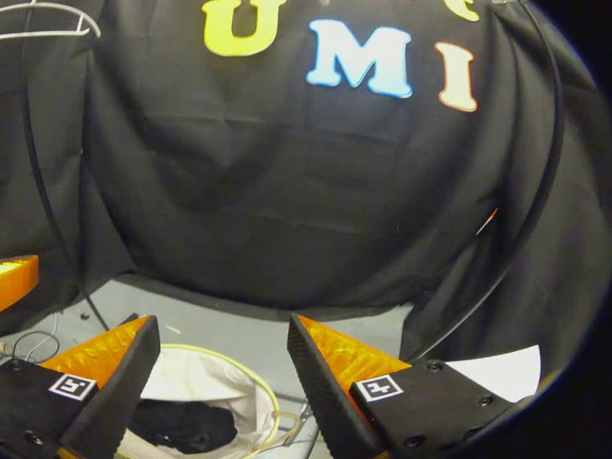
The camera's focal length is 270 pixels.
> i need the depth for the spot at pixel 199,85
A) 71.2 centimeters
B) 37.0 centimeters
A
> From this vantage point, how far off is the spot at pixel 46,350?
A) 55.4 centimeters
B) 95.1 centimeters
A
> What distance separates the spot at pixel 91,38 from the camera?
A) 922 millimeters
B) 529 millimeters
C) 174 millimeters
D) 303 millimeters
B
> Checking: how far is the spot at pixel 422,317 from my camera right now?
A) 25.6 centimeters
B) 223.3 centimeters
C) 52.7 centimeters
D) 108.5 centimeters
D
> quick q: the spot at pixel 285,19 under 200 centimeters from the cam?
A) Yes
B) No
A
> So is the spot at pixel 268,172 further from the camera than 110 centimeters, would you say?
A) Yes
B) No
B
